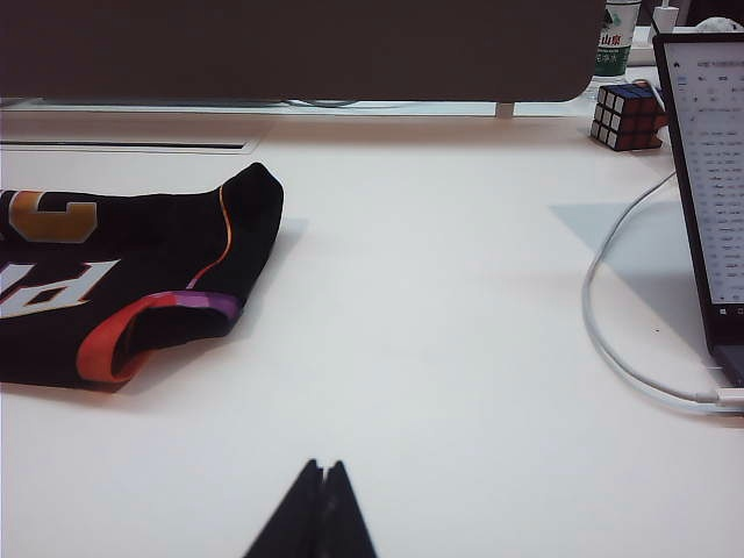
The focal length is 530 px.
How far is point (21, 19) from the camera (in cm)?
68.2
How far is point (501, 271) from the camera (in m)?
0.408
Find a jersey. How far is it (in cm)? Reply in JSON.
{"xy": [112, 279], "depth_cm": 37.3}
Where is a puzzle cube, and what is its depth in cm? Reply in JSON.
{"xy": [629, 115], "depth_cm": 62.7}
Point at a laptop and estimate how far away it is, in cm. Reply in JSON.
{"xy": [701, 64], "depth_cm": 36.1}
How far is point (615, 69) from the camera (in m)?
0.868
